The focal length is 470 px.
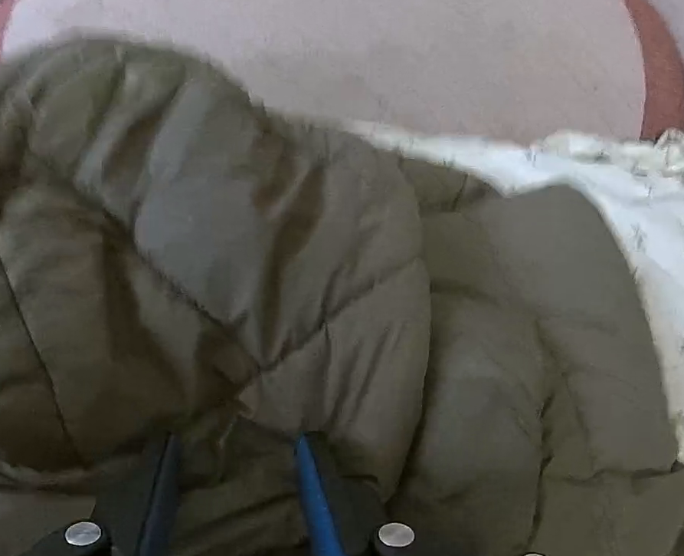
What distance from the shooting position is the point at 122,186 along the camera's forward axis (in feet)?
0.509

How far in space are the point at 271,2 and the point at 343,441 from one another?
364 mm

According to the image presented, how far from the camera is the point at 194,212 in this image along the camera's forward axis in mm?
145

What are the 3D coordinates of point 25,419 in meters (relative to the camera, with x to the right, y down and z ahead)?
(-0.090, 0.041, 0.110)

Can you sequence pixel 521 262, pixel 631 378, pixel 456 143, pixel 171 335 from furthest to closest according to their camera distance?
pixel 456 143
pixel 521 262
pixel 631 378
pixel 171 335

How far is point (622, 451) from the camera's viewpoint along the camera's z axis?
140mm

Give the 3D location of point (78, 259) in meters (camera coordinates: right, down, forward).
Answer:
(-0.086, -0.007, 0.138)

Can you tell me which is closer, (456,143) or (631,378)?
(631,378)

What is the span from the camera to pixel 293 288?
0.463ft

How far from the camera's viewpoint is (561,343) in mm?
167

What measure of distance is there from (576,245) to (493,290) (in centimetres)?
5.2

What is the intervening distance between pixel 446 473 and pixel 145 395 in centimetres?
8.7

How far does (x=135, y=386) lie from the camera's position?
124 millimetres

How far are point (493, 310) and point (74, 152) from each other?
171 mm

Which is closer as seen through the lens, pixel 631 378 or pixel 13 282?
pixel 13 282

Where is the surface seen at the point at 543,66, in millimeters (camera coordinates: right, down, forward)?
(199, -198, 387)

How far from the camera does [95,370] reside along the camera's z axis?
0.396 ft

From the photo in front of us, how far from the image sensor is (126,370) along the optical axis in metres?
0.124

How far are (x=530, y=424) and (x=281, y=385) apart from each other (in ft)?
0.241

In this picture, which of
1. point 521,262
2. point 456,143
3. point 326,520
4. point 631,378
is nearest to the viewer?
point 326,520

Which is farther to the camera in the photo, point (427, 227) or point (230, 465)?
point (427, 227)

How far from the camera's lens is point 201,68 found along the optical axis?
183 millimetres

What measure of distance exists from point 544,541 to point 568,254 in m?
0.123
